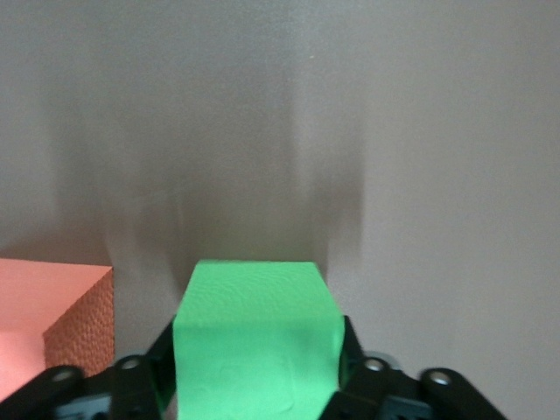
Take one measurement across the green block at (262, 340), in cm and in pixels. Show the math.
True span ≈ 5.9 cm
Edges: (173, 340), (342, 340)
Apparent span = 342 − 173 = 169 px
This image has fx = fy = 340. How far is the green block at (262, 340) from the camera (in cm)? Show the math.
Depth = focal length × true span / apparent span = 340 × 5.9 / 169 = 11.9 cm
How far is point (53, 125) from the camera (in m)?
0.153
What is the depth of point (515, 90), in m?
0.166
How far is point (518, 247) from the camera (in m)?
0.184
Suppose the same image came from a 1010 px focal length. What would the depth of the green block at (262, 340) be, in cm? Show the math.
Depth = focal length × true span / apparent span = 1010 × 5.9 / 169 = 35.3 cm
